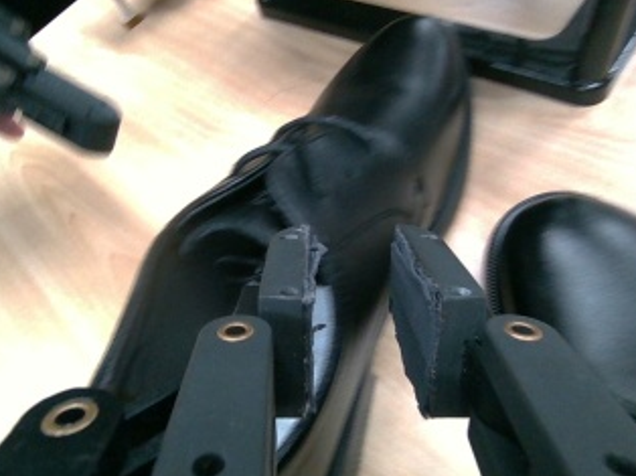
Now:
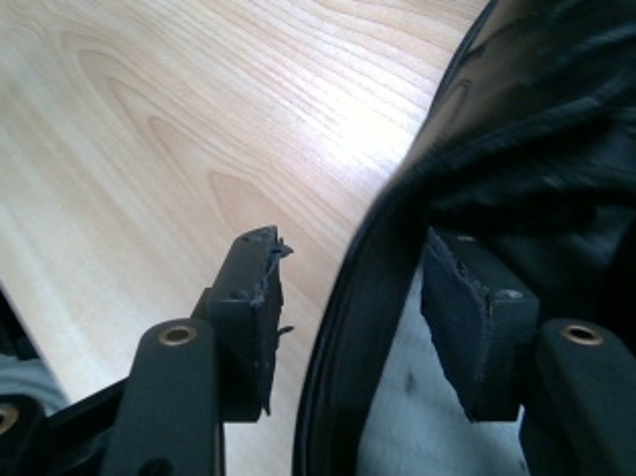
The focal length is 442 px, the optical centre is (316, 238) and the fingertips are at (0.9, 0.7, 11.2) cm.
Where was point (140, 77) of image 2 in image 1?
[66, 183]
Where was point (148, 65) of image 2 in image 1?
[73, 173]
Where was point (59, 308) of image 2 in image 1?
out of view
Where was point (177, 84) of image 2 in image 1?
[94, 187]
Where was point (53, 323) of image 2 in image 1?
out of view
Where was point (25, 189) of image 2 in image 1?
out of view
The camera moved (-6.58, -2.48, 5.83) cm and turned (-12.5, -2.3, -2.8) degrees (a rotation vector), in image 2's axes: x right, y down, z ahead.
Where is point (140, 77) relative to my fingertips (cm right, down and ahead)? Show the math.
In image 1: (66, 183)
Lens distortion: small
Without the rotation = (66, 183) rotated by (12.5, 2.3, 2.8) degrees = (81, 71)
Shift in x = 81 - 140 = -59 px
Pixels from centre = 81 - 316 = -235 px
Depth = (focal length * move right - pixels from centre * move ahead) / shift = (442 * (-6.58) - (-235) * 5.83) / (-59) = (-2908.36 - (-1370.05)) / (-59) = -1538.31 / (-59) = 26.1 cm
Right of the camera = (x - centre x) * depth / focal length = (140 - 316) * 26.1 / 442 = -10.4 cm
Down from the camera = (y - centre y) * depth / focal length = (77 - 238) * 26.1 / 442 = -9.5 cm
From the fingertips = (right, down, depth) - fingertips = (-10.4, -9.5, 26.1) - (0.9, 0.7, 11.2) = (-11.3, -10.2, 14.9) cm
Would closing now pinch that exact spot? no
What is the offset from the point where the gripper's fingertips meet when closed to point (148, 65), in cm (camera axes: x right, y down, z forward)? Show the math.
In image 1: (73, 173)
Lens distortion: small
Without the rotation = (73, 173) rotated by (12.5, 2.3, 2.8) degrees = (88, 60)
Shift in x = 88 - 148 = -60 px
Pixels from centre = 88 - 316 = -228 px
Depth = (focal length * move right - pixels from centre * move ahead) / shift = (442 * (-6.58) - (-228) * 5.83) / (-60) = (-2908.36 - (-1329.24)) / (-60) = -1579.12 / (-60) = 26.3 cm
Right of the camera = (x - centre x) * depth / focal length = (148 - 316) * 26.3 / 442 = -10.0 cm
Down from the camera = (y - centre y) * depth / focal length = (65 - 238) * 26.3 / 442 = -10.3 cm
From the fingertips = (right, down, depth) - fingertips = (-10.0, -10.3, 26.3) - (0.9, 0.7, 11.2) = (-10.9, -11.0, 15.1) cm
Would closing now pinch that exact spot? no
